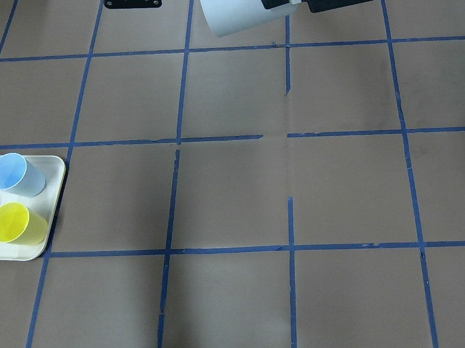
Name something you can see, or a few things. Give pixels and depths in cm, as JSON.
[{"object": "yellow plastic cup", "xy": [11, 222], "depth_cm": 80.0}, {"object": "blue cup near yellow", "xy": [9, 171], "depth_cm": 83.8}]
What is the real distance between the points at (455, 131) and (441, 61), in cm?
18.0
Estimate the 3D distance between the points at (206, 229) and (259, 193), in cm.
12.6
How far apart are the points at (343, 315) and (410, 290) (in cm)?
13.3
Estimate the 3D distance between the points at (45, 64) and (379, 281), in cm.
91.2
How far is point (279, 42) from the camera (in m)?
0.988
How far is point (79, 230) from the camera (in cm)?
82.5
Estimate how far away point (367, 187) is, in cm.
82.9
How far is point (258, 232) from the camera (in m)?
0.801
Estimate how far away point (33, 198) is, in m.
0.851
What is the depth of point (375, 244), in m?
0.776
